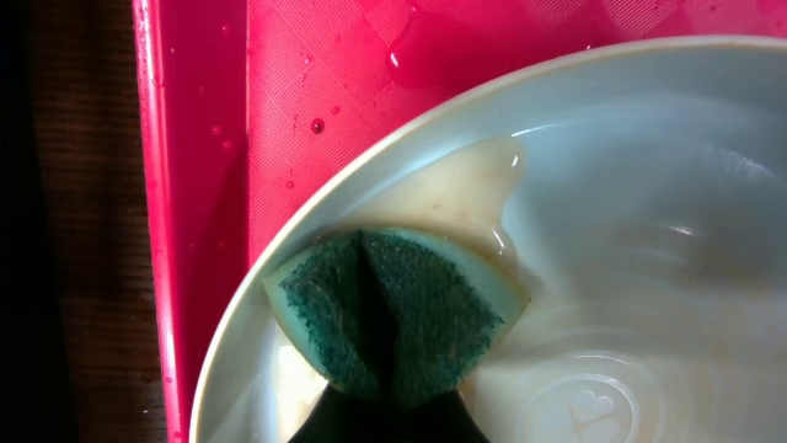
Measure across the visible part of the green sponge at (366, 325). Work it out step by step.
Real size ≈ 3.4 cm
Opposite edges: (322, 375), (445, 239)
Size in pixels = √((445 - 322)² + (375 - 239)²) = 183 px
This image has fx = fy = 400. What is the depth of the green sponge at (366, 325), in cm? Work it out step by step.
Distance = focal length · real size / size in pixels = 400 · 3.4 / 183 = 7.4 cm
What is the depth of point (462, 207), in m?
0.084
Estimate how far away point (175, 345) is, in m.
0.080
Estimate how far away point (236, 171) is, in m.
0.082
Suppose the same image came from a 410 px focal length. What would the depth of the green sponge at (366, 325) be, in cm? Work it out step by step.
Distance = focal length · real size / size in pixels = 410 · 3.4 / 183 = 7.6 cm
